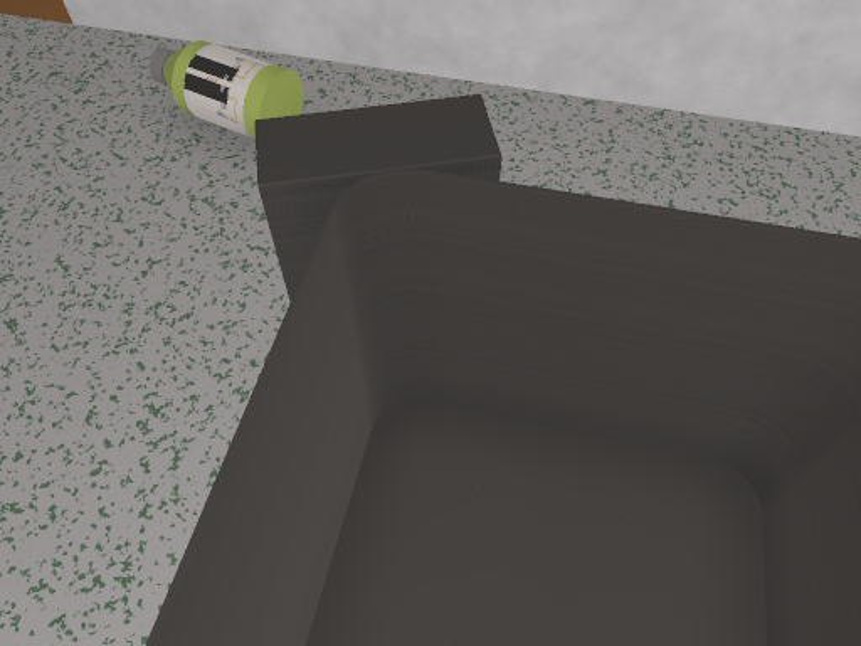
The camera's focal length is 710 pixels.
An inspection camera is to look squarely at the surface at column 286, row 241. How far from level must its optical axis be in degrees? Approximately 0 deg.
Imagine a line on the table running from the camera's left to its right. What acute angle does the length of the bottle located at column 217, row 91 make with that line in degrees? Approximately 28 deg.
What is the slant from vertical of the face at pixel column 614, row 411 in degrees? Approximately 0 deg.
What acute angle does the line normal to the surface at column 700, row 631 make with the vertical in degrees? Approximately 0 deg.
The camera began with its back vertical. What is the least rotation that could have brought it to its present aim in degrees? Approximately 55 deg.
